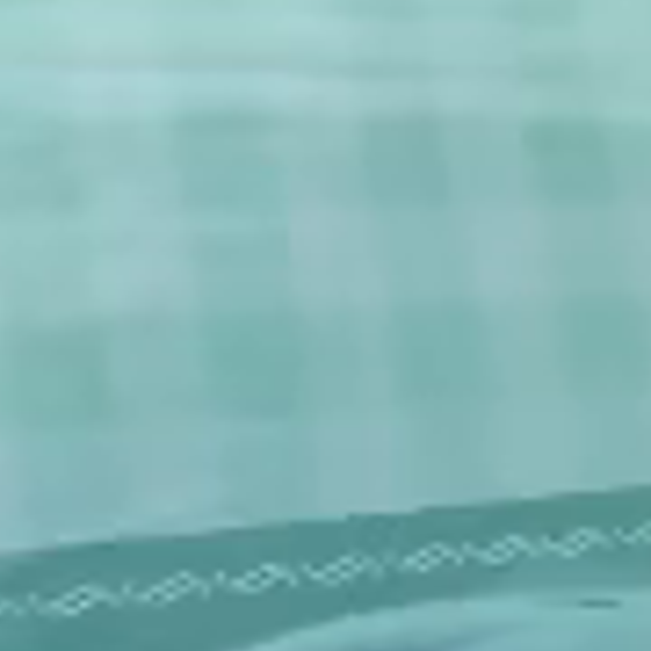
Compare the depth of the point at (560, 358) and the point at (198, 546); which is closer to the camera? point at (198, 546)
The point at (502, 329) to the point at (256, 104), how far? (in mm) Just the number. 128
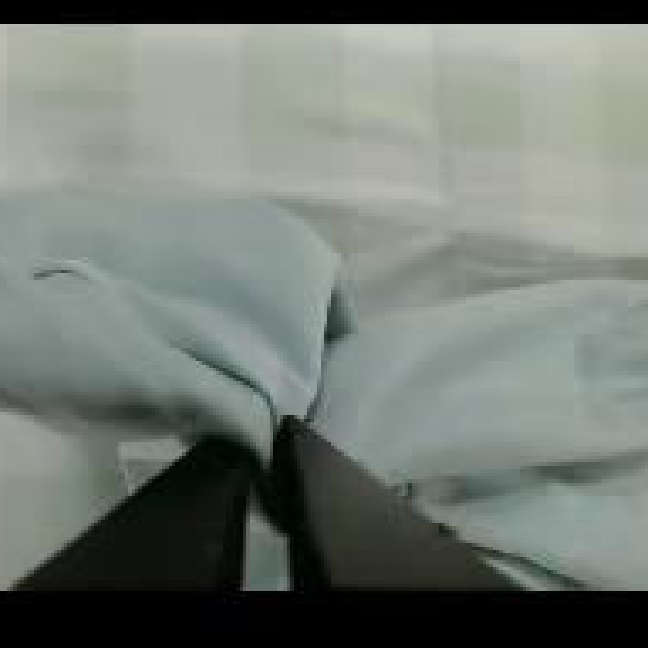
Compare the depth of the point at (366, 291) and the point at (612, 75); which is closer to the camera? point at (366, 291)
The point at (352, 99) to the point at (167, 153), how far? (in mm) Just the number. 74
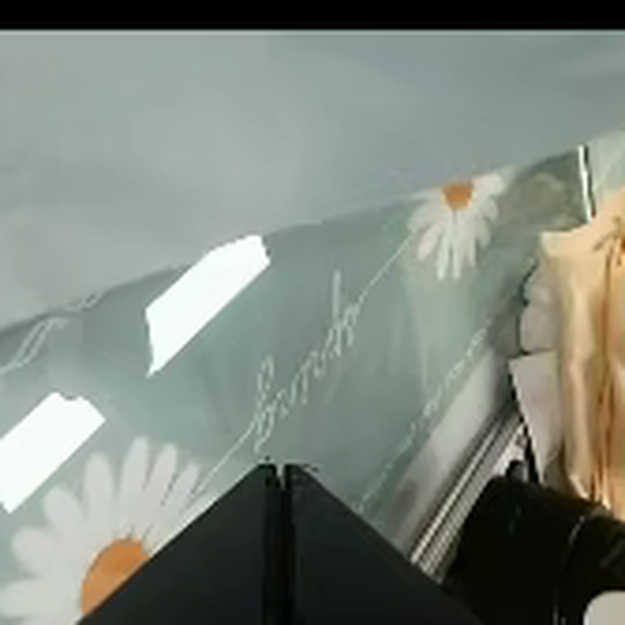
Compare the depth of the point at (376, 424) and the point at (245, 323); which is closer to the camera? point at (245, 323)
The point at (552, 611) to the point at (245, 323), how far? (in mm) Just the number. 269
